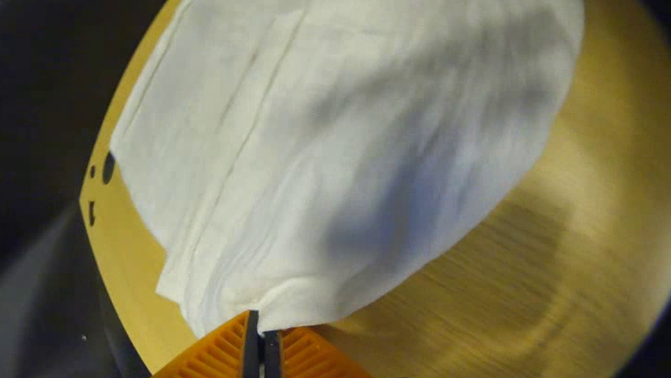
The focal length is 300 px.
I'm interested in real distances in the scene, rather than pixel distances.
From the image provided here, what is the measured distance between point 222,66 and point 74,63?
0.982ft

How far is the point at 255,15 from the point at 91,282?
1.916 ft

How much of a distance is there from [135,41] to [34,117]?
223 mm

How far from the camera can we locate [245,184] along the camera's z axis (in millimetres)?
172

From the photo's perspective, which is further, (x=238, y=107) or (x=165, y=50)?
(x=165, y=50)

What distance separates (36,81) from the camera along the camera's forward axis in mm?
212

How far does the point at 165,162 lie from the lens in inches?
9.09

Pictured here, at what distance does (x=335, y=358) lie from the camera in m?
0.094

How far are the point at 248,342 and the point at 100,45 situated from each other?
0.487 metres

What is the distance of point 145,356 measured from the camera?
198 mm

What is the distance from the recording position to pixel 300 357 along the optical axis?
94 millimetres

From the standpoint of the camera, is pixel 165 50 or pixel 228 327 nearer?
pixel 228 327

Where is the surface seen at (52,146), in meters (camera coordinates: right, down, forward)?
(-0.439, -0.079, 0.291)

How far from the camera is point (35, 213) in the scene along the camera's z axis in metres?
0.299

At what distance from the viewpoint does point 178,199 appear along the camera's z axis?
210 millimetres

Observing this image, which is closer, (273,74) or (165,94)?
(273,74)

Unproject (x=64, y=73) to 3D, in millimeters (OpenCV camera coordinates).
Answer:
(-379, -199, 250)

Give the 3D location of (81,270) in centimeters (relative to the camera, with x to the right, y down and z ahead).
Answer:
(-46.9, 18.7, 37.5)

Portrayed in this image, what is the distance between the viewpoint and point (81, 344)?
0.316 metres

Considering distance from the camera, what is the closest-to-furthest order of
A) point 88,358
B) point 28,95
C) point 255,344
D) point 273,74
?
point 255,344 < point 273,74 < point 28,95 < point 88,358

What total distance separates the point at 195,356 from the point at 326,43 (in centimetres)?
19.6

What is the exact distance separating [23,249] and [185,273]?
446 millimetres

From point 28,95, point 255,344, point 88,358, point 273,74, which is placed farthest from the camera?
point 88,358
